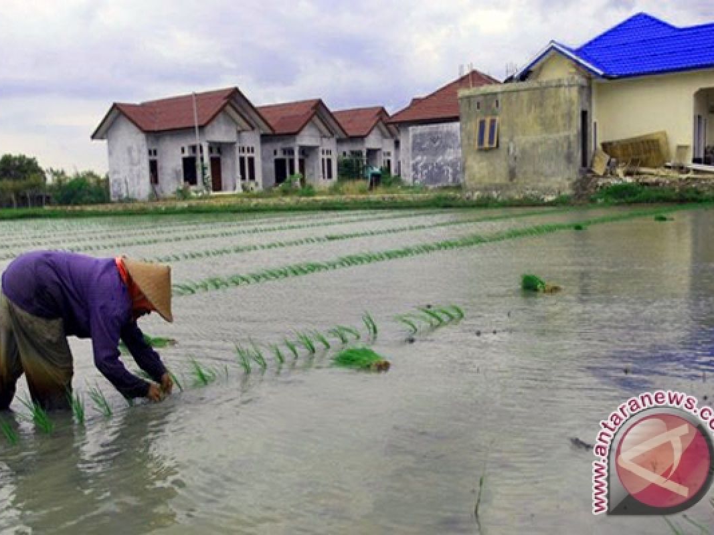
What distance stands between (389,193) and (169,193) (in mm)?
12082

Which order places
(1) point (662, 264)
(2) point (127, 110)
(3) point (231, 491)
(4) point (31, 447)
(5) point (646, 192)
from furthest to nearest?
(2) point (127, 110), (5) point (646, 192), (1) point (662, 264), (4) point (31, 447), (3) point (231, 491)

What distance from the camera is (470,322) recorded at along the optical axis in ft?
18.4

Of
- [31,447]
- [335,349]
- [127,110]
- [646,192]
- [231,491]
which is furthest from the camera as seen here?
[127,110]

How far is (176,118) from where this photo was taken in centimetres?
3049

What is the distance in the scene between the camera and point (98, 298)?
3398mm

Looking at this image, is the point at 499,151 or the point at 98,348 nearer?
the point at 98,348

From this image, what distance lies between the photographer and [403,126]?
3004 centimetres

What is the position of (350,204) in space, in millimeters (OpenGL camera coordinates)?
(-197, 2043, -23080)

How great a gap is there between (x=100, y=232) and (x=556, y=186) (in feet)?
40.7

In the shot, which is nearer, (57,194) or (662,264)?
(662,264)

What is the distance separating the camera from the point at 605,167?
20.5m

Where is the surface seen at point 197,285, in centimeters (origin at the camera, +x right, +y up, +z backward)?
(-181, -20, -803)

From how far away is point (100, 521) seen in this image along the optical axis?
8.49 feet

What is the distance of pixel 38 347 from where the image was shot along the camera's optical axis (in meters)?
3.57

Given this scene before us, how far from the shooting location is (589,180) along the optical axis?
2015 centimetres

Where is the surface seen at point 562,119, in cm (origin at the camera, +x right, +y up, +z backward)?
(576, 416, -2021)

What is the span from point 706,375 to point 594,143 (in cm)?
1845

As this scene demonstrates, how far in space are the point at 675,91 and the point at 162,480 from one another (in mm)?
20700

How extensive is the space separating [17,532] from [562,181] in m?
19.5

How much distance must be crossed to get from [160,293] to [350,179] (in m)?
29.1

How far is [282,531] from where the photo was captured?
2.46 m

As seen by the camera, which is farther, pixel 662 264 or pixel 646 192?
pixel 646 192
